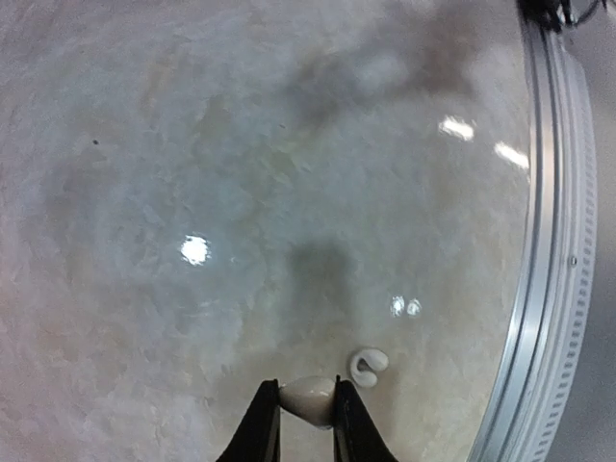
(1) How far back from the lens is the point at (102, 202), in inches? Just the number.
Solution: 8
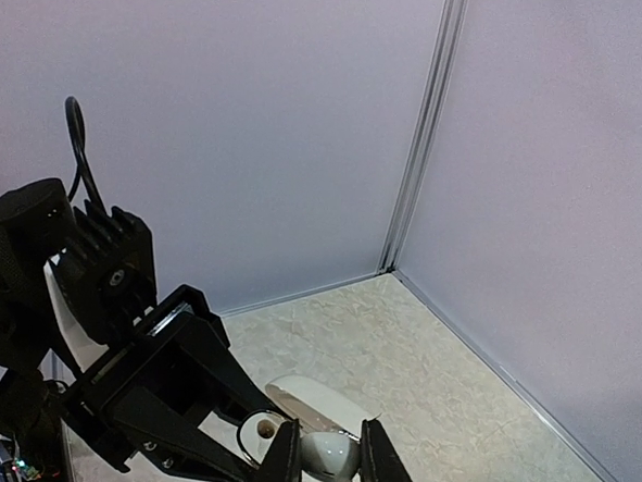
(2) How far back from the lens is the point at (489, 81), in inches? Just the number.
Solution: 23
